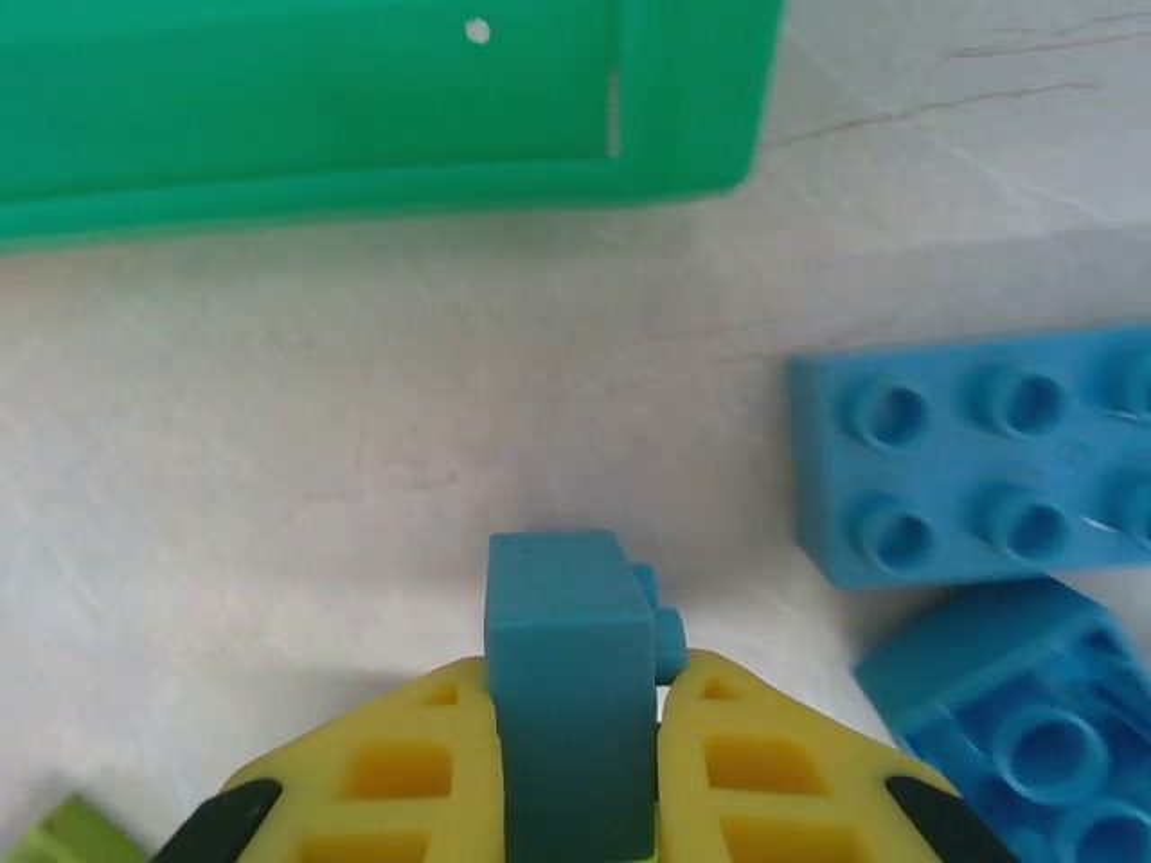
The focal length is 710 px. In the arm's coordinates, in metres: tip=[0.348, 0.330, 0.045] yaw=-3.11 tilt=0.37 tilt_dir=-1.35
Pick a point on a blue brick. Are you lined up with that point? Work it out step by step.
Blue brick: pixel (567, 630)
Going straight down, the gripper lands at: (578, 700)
Gap right in the image ≈ -0.001 m
Gap up in the image ≈ 0.013 m
Image right, in the arm's axes = (cos(yaw), sin(yaw)) = (cos(-3.11), sin(-3.11)) = (-1.000, -0.032)
Image up, in the arm's axes = (-sin(yaw), cos(yaw)) = (0.032, -1.000)
Move = gap right × image right + gap up × image up = -0.001 × (-1.000, -0.032) + 0.013 × (0.032, -1.000) = (0.001, -0.013) m
Goal = tip + move = (0.348, 0.330) + (0.001, -0.013) = (0.349, 0.317) m
Distance to move = √(0.001² + (-0.013)²) = 0.013 m
Lined up (within 0.02 m)? 0.013 < 0.02, so yes
